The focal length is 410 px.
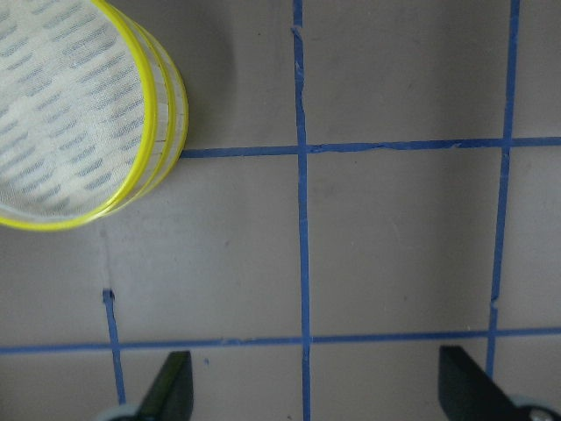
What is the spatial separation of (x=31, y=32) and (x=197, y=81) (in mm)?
162

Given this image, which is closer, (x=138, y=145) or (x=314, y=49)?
(x=138, y=145)

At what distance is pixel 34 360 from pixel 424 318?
50.9cm

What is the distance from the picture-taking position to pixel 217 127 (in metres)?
0.470

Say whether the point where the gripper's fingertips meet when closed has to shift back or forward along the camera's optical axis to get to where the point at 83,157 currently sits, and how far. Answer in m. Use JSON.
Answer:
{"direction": "forward", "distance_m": 0.230}

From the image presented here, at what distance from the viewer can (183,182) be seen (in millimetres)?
483

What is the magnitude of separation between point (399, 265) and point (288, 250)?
0.137 metres

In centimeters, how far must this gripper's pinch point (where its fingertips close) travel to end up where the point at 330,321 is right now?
37.1

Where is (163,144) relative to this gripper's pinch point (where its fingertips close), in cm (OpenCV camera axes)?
(-12.4, -12.0, 22.6)

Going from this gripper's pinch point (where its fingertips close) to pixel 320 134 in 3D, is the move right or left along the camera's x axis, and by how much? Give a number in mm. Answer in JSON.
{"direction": "right", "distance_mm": 32}

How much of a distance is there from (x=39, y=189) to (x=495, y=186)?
495 millimetres

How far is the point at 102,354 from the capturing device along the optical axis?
53.0cm

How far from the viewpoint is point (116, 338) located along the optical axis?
52.5 centimetres

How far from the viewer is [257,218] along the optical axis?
0.492 meters

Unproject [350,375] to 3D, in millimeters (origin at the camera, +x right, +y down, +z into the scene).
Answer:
(89, 216, 534)

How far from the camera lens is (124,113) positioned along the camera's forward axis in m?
0.382

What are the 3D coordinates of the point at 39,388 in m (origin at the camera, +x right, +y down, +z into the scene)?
(-0.323, 0.237, 0.540)

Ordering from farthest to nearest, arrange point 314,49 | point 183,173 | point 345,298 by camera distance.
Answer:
point 345,298
point 183,173
point 314,49

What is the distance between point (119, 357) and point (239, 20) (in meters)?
0.440

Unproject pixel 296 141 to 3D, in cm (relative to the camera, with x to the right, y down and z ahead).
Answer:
(1.7, -8.0, 47.3)

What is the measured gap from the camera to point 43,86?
37.8 centimetres

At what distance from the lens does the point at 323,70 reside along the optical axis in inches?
17.97

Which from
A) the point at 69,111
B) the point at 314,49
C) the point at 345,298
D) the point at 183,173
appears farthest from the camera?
the point at 345,298

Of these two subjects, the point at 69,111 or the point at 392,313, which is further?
the point at 392,313

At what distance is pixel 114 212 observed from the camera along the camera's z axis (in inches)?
19.35

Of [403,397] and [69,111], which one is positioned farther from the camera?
[403,397]

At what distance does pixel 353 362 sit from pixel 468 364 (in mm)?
429
